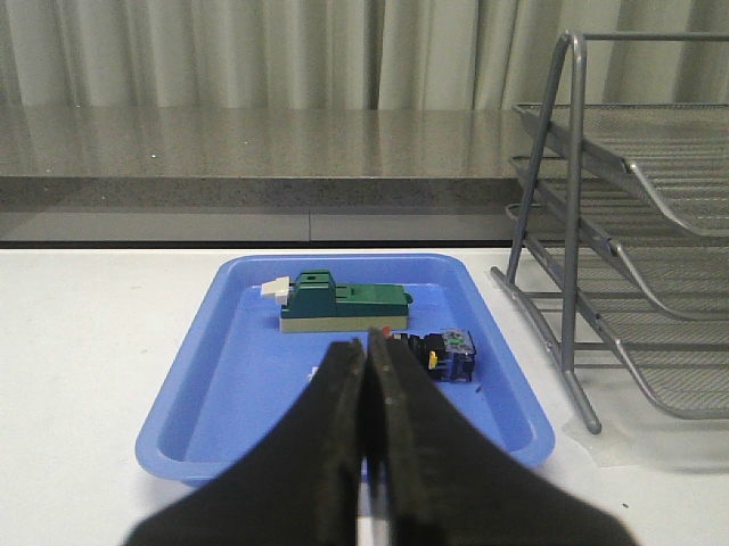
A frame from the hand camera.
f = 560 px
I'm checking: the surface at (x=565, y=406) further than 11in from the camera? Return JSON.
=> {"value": true}
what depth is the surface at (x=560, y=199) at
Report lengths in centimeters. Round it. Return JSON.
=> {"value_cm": 48}
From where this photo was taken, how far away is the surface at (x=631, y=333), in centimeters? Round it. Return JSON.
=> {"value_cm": 50}
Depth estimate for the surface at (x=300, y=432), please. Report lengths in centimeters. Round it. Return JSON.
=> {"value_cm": 8}
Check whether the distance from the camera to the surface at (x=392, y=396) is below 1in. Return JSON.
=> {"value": false}
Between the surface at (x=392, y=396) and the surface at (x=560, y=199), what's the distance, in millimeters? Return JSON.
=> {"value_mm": 429}
